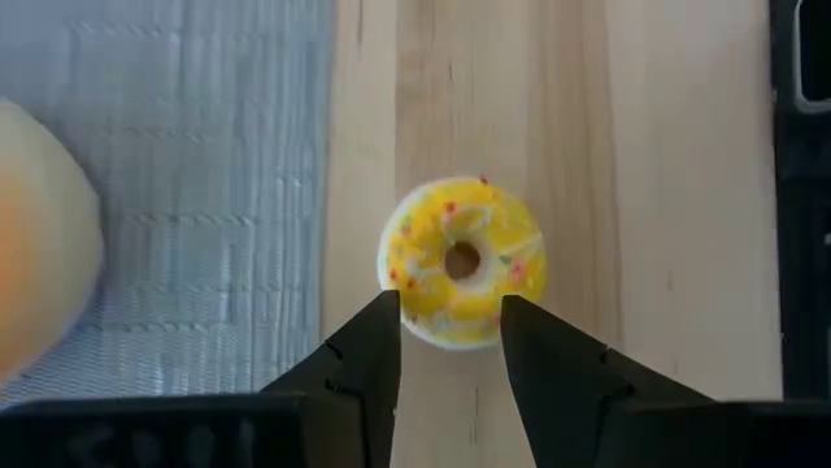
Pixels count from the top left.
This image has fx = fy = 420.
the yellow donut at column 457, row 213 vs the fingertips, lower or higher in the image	Higher.
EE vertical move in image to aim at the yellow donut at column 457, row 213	Up.
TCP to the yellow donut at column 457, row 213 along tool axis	18 mm.
